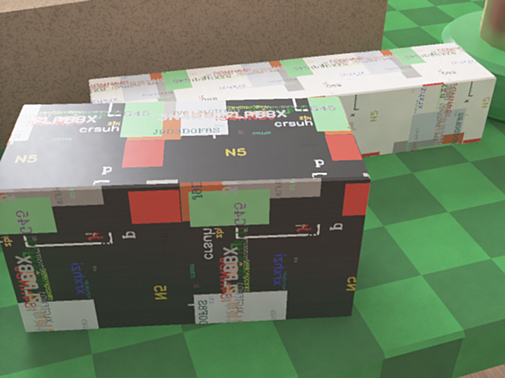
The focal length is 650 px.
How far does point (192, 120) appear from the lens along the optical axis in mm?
250

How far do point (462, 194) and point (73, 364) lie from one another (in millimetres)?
202

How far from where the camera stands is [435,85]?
1.106 feet

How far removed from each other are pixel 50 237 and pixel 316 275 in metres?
0.097

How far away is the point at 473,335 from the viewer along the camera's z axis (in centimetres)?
25.7

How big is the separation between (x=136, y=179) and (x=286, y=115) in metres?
0.068

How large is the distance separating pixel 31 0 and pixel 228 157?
376mm

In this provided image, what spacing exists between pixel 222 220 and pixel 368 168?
0.464 ft

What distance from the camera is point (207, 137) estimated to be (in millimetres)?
240

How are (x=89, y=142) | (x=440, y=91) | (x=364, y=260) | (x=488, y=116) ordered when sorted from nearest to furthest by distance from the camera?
(x=89, y=142) → (x=364, y=260) → (x=440, y=91) → (x=488, y=116)

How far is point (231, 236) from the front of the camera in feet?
0.757

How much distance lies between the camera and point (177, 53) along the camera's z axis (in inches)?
14.60

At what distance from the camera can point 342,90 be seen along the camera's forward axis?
32.9 centimetres

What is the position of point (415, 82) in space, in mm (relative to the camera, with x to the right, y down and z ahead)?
(84, -55, 338)

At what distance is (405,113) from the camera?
34.3 centimetres

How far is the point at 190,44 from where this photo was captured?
0.371m

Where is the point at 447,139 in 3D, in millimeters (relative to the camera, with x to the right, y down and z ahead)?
(107, -27, 361)

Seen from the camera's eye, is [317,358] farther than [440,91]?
No

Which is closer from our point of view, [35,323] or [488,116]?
[35,323]

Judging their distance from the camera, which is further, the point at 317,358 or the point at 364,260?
the point at 364,260

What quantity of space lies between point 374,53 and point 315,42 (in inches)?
2.06

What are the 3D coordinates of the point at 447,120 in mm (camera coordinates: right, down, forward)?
(105, -37, 353)

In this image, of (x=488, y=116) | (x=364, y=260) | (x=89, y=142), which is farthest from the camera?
(x=488, y=116)
